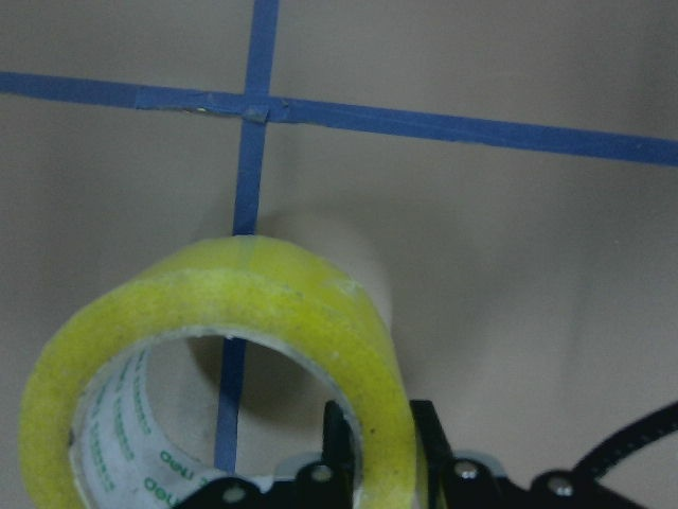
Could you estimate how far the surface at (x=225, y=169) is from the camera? 21.1 centimeters.
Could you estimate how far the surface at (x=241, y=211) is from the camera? 21.3 centimeters.
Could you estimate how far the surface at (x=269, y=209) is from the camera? 21.3 centimeters.
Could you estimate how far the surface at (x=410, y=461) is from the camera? 13.6 centimeters.
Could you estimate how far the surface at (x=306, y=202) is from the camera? 21.1 centimeters.
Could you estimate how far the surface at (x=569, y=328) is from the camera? 21.2 centimeters.
